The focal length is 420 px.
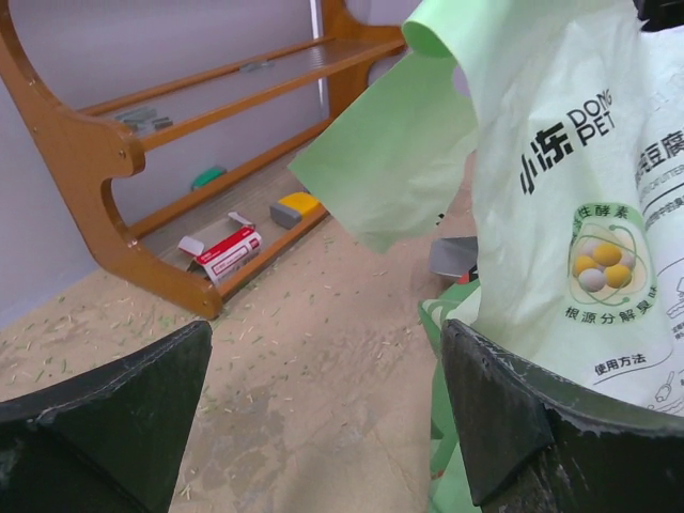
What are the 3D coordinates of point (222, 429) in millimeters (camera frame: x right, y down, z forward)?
(-90, 122, 299)

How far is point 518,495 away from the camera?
0.280 ft

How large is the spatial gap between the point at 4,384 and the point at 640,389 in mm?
441

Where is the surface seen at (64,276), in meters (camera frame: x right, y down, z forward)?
(-0.302, 0.017, 0.440)

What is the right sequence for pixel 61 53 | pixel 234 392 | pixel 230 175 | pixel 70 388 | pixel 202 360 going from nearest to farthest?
pixel 70 388
pixel 202 360
pixel 234 392
pixel 61 53
pixel 230 175

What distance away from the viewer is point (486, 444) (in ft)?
0.340

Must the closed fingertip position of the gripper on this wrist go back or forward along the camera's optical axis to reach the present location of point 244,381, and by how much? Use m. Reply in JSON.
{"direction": "forward", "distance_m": 0.183}

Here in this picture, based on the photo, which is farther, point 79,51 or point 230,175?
point 230,175

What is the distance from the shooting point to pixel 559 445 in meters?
0.070

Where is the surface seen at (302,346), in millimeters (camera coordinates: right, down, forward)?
(-38, 74, 355)

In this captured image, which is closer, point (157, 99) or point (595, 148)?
point (595, 148)

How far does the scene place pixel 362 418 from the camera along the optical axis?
299 millimetres

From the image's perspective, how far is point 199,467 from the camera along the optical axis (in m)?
0.277

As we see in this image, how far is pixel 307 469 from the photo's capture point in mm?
272

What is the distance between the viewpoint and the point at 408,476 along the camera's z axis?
265mm

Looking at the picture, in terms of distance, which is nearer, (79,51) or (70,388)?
(70,388)

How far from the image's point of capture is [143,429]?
0.099 m

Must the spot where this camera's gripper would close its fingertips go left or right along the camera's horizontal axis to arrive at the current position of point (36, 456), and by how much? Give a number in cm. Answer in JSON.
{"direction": "left", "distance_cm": 4.0}

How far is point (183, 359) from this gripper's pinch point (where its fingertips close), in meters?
0.048

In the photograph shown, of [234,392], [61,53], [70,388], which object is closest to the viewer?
[70,388]

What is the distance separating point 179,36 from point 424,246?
14.77 inches

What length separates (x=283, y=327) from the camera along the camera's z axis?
37.4 cm

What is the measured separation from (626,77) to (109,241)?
42.5cm

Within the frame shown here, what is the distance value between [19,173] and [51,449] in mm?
422

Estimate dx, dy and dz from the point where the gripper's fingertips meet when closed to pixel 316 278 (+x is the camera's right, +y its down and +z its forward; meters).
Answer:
(-0.023, -0.006, 0.277)

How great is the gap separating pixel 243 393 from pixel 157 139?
20.9 cm

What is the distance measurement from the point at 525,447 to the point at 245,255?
362mm
